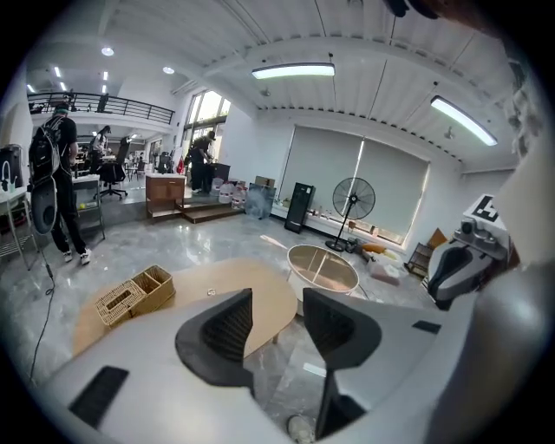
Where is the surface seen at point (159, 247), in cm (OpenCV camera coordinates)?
(-146.1, 32.2, 128.6)

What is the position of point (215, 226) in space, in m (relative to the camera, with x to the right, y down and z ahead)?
(-1.113, 0.092, 2.245)

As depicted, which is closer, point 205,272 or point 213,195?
point 205,272

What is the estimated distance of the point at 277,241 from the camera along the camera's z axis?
231.5 centimetres

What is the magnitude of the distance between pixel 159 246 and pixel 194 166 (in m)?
2.492

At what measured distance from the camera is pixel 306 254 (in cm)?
124.0

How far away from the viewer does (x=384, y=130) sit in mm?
2053

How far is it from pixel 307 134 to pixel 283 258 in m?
3.164

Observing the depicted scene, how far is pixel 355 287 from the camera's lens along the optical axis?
0.778 meters

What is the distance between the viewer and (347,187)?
2394 millimetres

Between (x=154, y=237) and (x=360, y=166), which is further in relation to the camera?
(x=360, y=166)

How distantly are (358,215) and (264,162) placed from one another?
281.9cm

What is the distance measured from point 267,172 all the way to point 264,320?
363.1 cm

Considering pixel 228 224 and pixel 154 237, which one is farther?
pixel 228 224

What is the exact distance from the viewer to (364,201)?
2.185 meters

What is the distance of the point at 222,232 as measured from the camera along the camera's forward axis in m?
2.110

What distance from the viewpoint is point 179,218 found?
2116 millimetres
